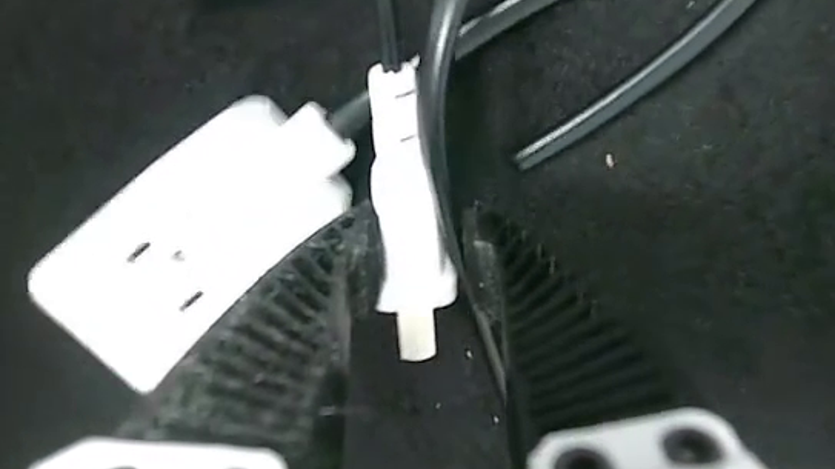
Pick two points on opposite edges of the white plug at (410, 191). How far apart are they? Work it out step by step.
Actual span ≈ 5.2 cm
Endpoints: (404, 65), (420, 360)
Apparent span = √((420 − 404)² + (360 − 65)²) = 295 px
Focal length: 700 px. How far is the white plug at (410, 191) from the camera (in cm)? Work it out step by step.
Distance = focal length × actual span / apparent span = 700 × 5.2 / 295 = 12.3 cm
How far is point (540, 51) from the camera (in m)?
0.12
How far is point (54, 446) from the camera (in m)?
0.14
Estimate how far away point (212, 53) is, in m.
0.12
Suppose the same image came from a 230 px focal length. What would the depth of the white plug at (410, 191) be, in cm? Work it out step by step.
Distance = focal length × actual span / apparent span = 230 × 5.2 / 295 = 4.1 cm
